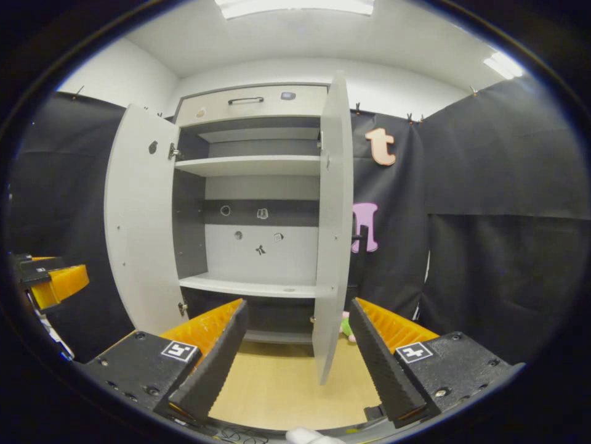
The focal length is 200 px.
Let me know the depth of the surface at (367, 290). Answer in centimetres. -> 95.3
Let me know the depth of the surface at (375, 160). Answer in centimetres. -> 95.6
Let me know the depth of the surface at (291, 141). Answer in centimetres. -> 72.4
Let me know the depth of the surface at (220, 316). Answer in centimetres. -> 11.5
Let me know the depth of the surface at (393, 129). Answer in centimetres. -> 95.7
Let me know the depth of the surface at (220, 356). Answer in centimetres. -> 7.5
